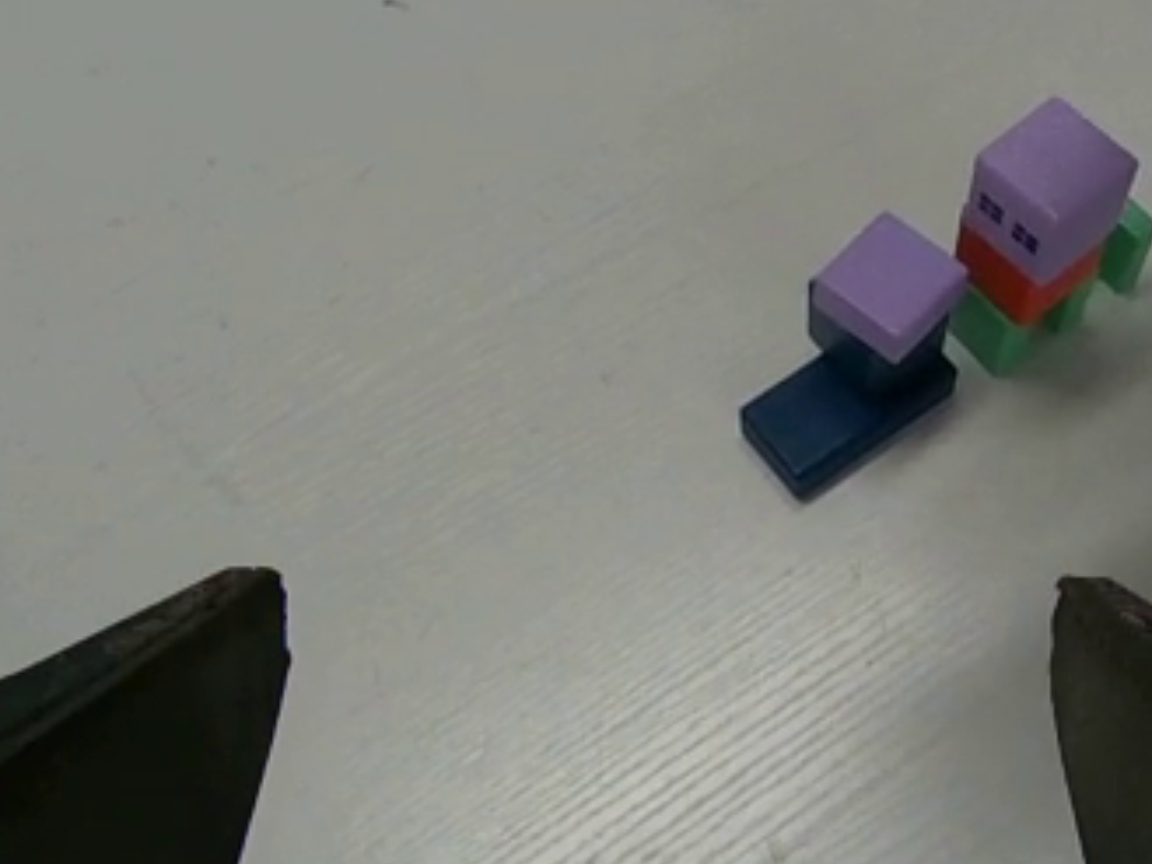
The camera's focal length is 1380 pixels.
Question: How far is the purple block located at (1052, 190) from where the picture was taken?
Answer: approx. 33.9 cm

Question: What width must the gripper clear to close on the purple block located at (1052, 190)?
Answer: approx. 3.8 cm

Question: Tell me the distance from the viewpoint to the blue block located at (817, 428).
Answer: approx. 39.9 cm

